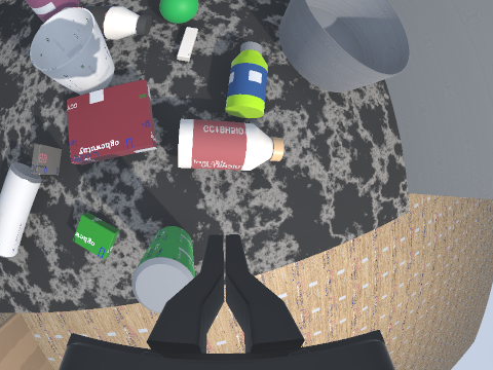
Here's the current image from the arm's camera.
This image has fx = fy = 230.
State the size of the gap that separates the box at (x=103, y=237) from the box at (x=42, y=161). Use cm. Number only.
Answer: 7
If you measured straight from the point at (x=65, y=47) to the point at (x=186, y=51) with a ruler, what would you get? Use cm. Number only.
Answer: 17
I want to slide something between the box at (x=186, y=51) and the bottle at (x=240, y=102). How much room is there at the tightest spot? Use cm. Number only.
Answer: 6
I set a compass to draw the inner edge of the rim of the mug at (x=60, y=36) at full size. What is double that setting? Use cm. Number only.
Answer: 8
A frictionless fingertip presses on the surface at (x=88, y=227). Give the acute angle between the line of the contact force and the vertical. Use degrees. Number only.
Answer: 1
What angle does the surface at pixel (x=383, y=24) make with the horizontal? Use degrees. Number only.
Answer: 86
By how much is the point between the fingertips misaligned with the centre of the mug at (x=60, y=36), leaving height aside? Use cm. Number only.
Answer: 24
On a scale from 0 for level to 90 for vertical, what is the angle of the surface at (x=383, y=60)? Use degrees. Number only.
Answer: 85
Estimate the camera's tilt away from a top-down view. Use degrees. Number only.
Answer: 14
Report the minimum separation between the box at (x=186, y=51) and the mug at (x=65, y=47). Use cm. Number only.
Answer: 9
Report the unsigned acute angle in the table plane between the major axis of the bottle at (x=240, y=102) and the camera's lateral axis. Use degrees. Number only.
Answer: 83
